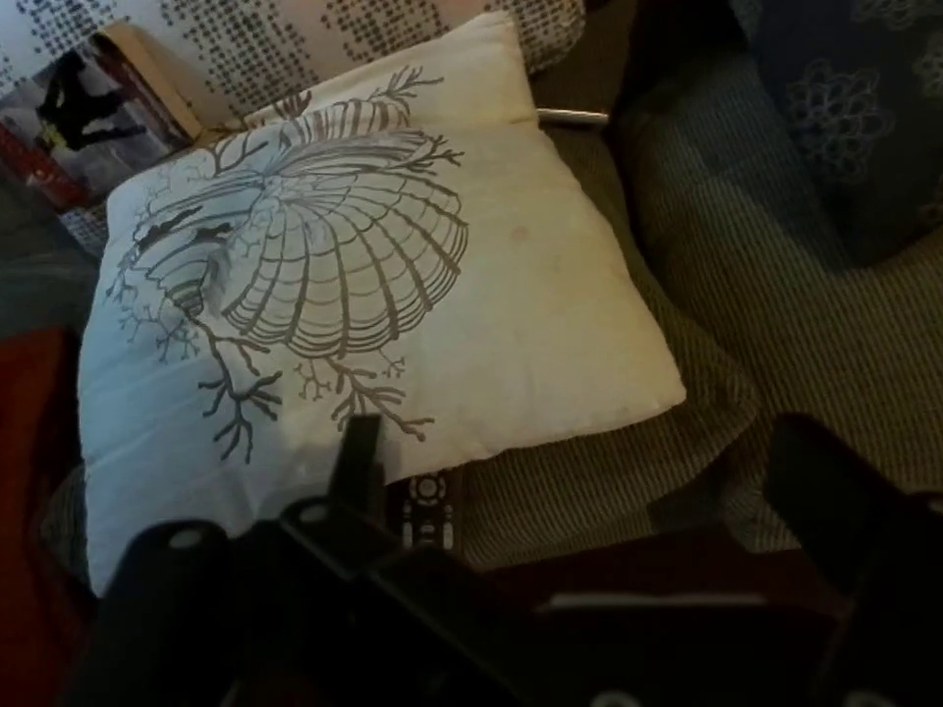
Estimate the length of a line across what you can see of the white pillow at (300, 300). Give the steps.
Physical size ≈ 37.6 cm
Edge pixels: (81, 369), (594, 208)
Size in the image = √((594 − 81)² + (369 − 208)²) = 538 px
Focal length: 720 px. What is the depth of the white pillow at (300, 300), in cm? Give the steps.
Depth = focal length × physical size / size in the image = 720 × 37.6 / 538 = 50.3 cm
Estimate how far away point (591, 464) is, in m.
0.52
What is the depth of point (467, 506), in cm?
52.7
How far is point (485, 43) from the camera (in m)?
0.61
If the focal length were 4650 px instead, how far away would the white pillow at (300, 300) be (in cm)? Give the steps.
Depth = focal length × physical size / size in the image = 4650 × 37.6 / 538 = 325.0 cm
